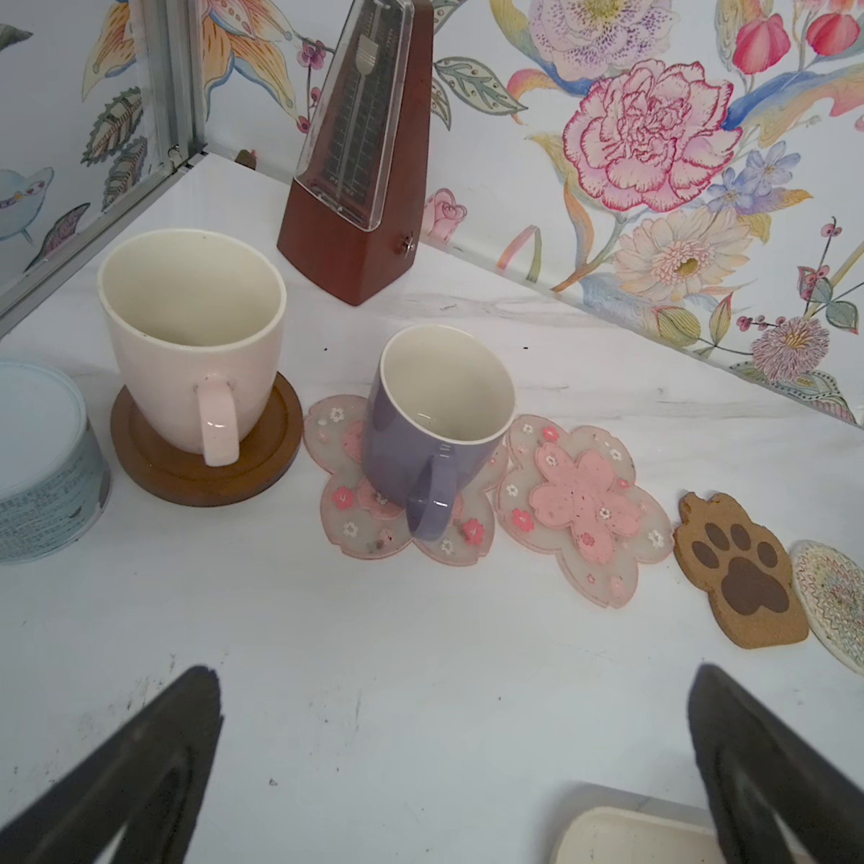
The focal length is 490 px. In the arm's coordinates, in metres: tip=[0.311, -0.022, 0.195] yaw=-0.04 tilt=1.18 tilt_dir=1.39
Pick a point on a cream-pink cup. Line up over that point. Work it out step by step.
Cream-pink cup: at (195, 298)
Going straight down, the gripper lands at: (326, 791)
Error right in the picture ≈ -0.115 m
Error up in the picture ≈ 0.204 m
Picture right, in the arm's axes = (cos(yaw), sin(yaw)) = (cos(-0.04), sin(-0.04)) = (0.999, -0.040)
Picture up, in the arm's axes = (-sin(yaw), cos(yaw)) = (0.040, 0.999)
Move = error right × picture right + error up × picture up = -0.115 × (0.999, -0.040) + 0.204 × (0.040, 0.999) = (-0.107, 0.208) m
Target = tip + move = (0.311, -0.022) + (-0.107, 0.208) = (0.204, 0.186) m
Distance to move = √((-0.107)² + 0.208²) = 0.234 m
Lined up already (within 0.02 m)? 0.234 ≥ 0.02, so no
